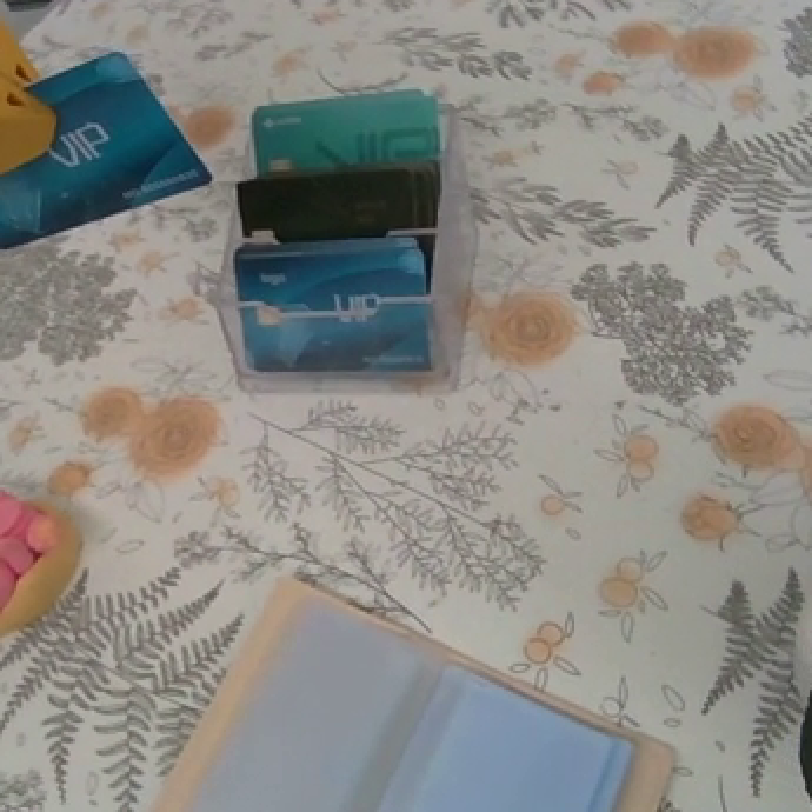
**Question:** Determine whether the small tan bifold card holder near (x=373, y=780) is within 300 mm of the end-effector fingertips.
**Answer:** Yes.

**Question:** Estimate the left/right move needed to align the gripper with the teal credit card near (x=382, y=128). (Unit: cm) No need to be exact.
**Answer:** 2 cm to the right, more or less.

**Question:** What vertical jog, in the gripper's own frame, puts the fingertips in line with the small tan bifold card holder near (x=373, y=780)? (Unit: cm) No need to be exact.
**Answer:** Go 20 cm down.

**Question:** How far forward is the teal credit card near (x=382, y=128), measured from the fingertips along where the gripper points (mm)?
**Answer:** 365 mm forward.

